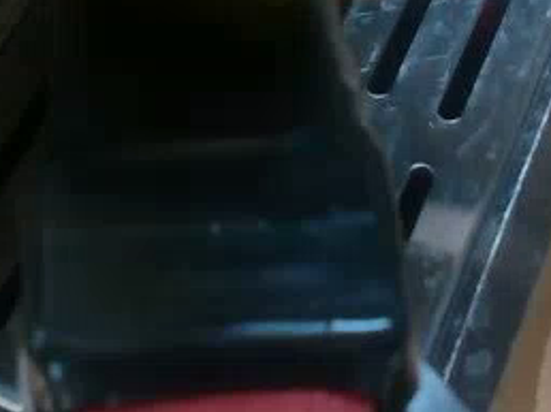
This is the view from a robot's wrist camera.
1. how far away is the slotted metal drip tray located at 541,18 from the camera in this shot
Around 11.1 inches
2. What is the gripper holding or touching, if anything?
It may be holding the dark, glossy object that fills much of the view, but the contact can't be seen clearly.
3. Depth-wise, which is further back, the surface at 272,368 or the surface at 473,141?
The surface at 473,141
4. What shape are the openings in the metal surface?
Long slots with rounded ends
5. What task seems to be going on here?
Unclear, perhaps handling a dark object over a metal surface
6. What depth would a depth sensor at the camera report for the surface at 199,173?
Around 3.6 inches
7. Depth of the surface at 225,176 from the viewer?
Around 3.6 inches
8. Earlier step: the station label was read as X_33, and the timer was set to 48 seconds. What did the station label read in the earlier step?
X_33
